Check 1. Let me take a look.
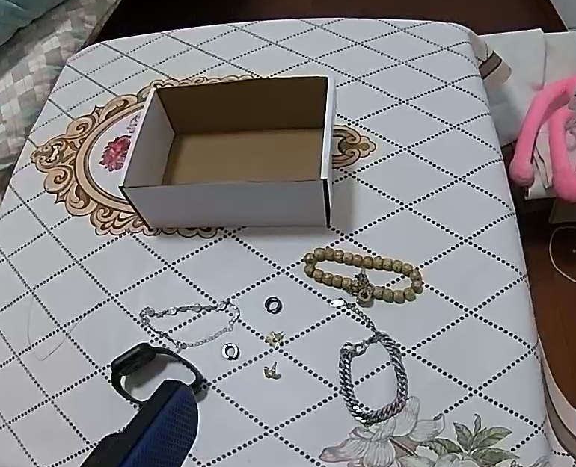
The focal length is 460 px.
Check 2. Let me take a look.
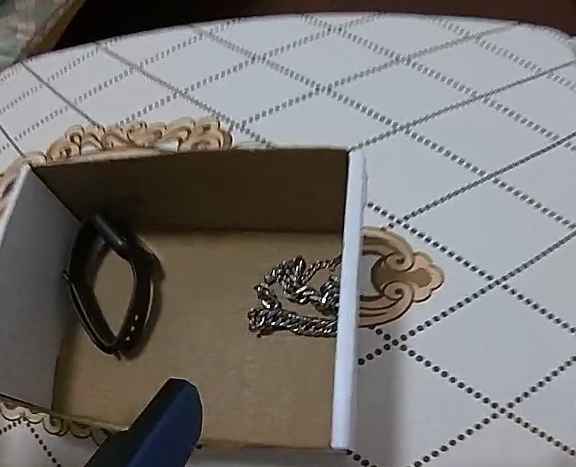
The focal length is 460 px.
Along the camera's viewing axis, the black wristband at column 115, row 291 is 25.3cm out.
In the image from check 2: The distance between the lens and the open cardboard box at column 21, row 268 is 21.3cm.
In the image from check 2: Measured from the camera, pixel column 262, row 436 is 20.3cm away.
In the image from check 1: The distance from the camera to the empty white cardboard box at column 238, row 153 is 46.0cm.
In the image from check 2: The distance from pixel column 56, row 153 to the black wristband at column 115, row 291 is 13.9cm.
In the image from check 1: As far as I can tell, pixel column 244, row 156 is 45.6cm from the camera.
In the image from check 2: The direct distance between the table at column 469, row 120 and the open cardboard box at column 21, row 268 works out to 27.8cm.
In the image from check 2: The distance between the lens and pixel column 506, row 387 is 19.4cm.
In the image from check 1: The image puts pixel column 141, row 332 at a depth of 38.4cm.
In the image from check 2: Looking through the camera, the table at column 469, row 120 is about 27.2cm away.
